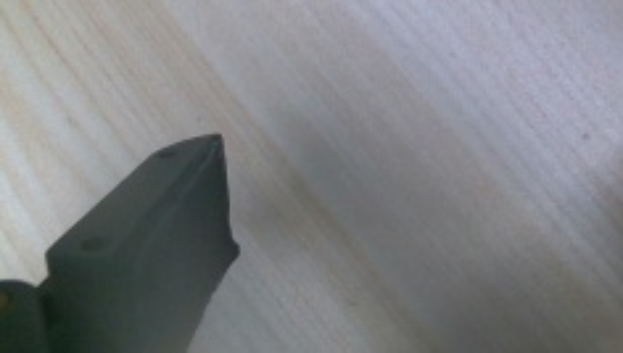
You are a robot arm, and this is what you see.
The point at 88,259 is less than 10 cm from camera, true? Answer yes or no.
yes
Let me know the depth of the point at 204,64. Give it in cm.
11.7 cm
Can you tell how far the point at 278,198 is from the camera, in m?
0.114 m
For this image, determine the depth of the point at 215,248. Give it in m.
0.094 m
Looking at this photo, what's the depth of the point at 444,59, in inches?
4.2 in
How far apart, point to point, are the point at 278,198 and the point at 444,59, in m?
0.042 m
